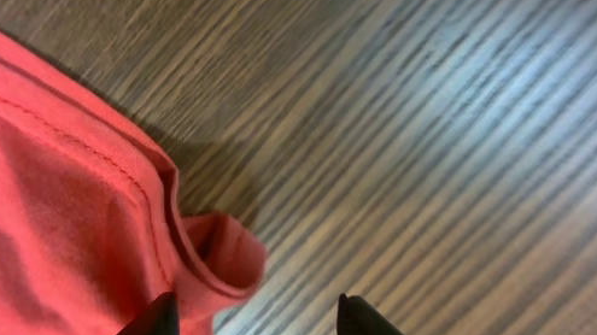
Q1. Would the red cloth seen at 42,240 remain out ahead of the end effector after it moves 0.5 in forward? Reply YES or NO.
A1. YES.

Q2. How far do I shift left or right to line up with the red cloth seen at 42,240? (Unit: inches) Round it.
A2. Left by 3 in.

